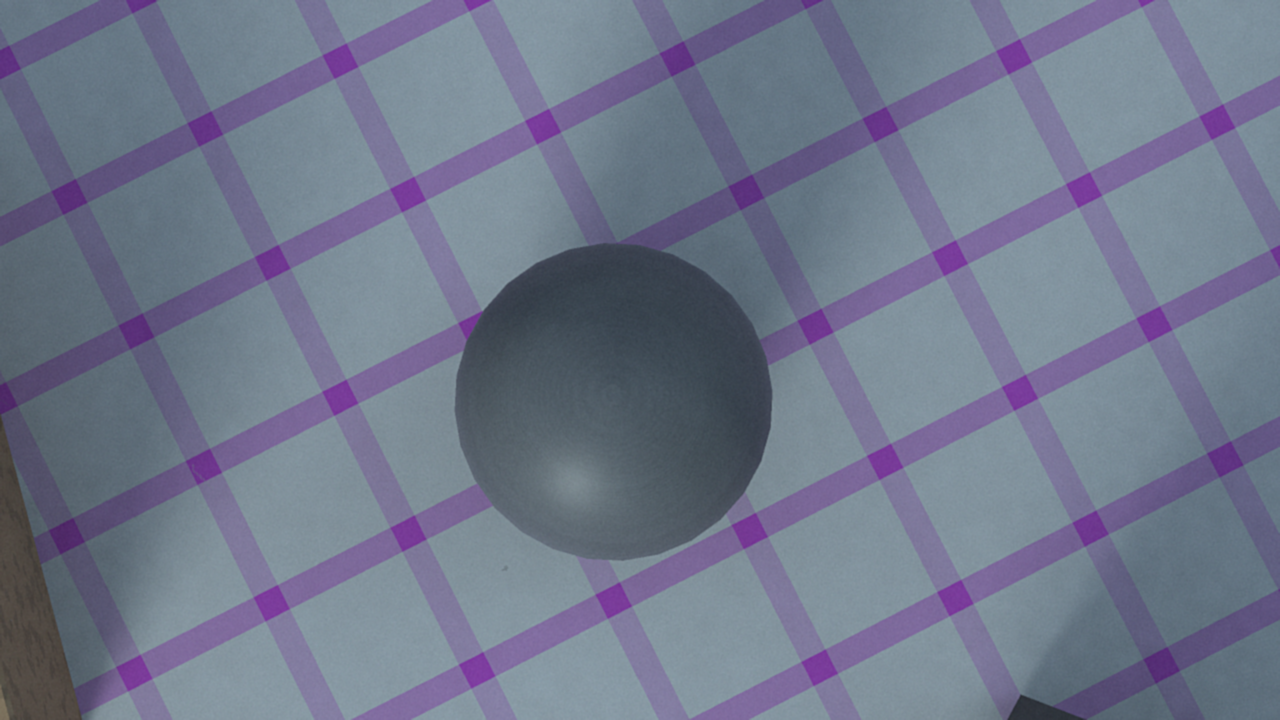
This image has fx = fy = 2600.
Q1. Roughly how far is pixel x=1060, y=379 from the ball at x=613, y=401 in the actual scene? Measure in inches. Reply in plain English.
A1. About 4.0 inches apart.

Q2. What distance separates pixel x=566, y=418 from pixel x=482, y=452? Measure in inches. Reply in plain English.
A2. It's about 0.8 inches.

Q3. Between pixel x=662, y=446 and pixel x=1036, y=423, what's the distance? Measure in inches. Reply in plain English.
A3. ~3.5 inches

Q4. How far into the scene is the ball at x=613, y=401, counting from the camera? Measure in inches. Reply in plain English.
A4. 17.2 inches from the camera.

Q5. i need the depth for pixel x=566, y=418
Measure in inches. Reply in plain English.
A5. About 17.2 inches.

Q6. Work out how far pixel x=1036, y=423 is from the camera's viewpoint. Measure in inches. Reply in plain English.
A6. Looks like 19.4 inches.

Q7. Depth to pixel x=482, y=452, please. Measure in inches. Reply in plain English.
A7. The camera is 17.7 inches from pixel x=482, y=452.

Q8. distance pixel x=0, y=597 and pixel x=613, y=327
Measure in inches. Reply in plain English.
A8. The distance is about 4.6 inches.

